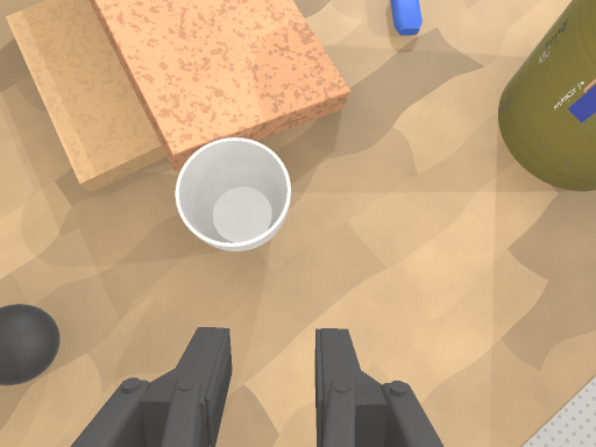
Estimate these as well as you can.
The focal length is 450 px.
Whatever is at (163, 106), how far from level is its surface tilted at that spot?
12 degrees.
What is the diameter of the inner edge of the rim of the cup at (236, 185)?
5 cm.
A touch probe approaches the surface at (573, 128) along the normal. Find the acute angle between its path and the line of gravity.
89 degrees.
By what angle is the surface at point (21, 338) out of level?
37 degrees.
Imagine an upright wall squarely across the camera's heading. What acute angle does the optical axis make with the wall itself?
15 degrees.
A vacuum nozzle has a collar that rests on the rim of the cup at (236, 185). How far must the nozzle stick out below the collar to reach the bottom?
4 cm.
